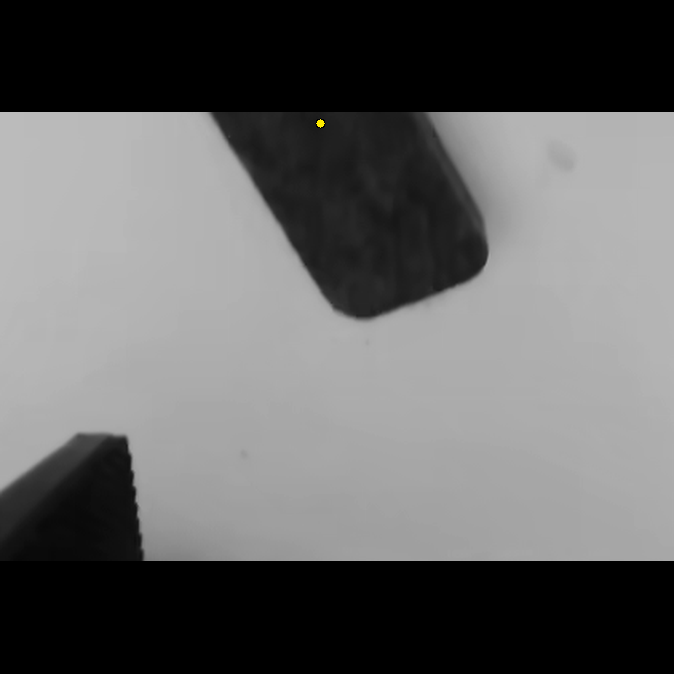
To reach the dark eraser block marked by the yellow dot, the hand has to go left.
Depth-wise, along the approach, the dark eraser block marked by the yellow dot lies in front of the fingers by 0.157 m.
